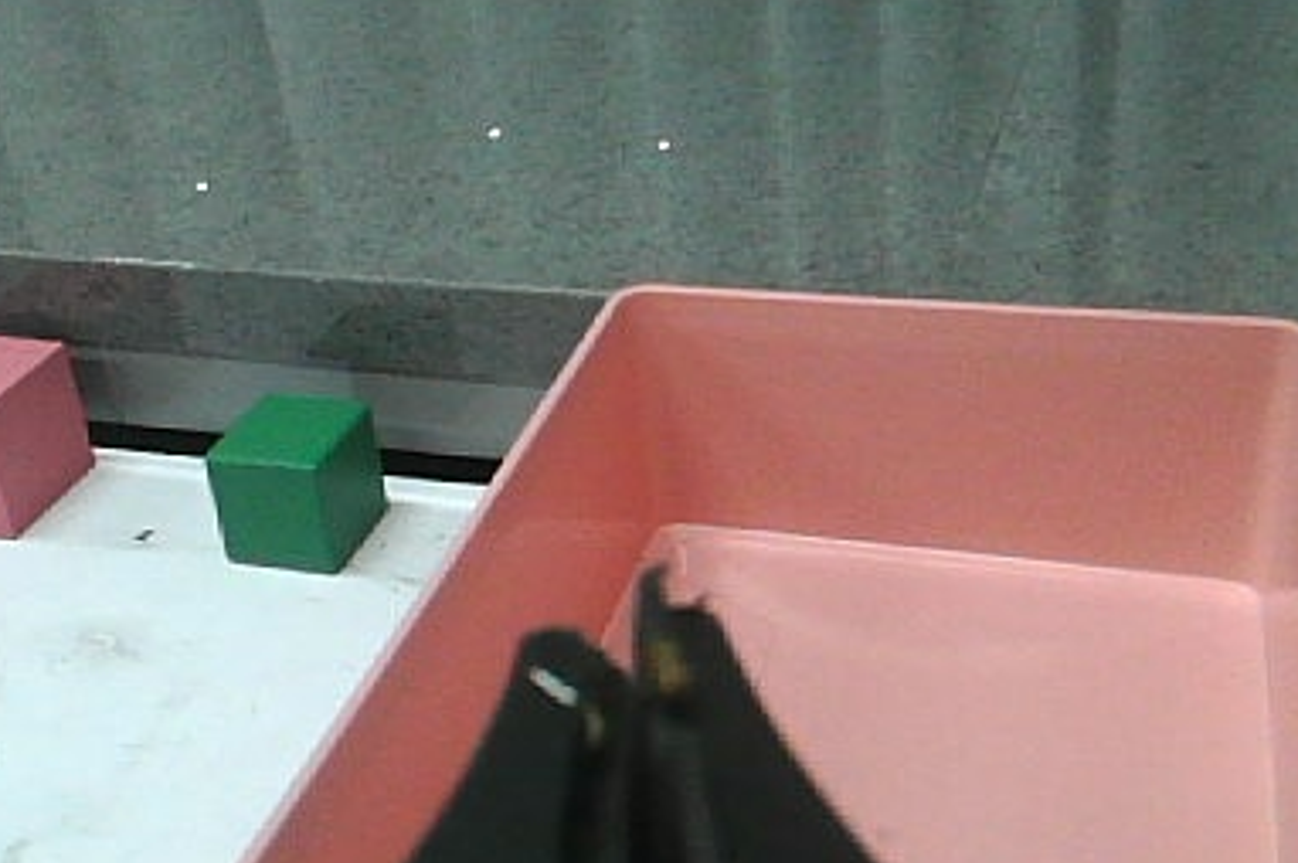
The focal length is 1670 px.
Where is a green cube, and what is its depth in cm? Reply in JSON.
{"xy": [300, 487], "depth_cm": 62.6}
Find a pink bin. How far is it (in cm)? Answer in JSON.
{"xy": [1024, 569], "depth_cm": 60.3}
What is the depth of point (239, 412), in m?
0.715
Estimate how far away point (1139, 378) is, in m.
0.563
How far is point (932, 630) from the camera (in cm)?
57.6
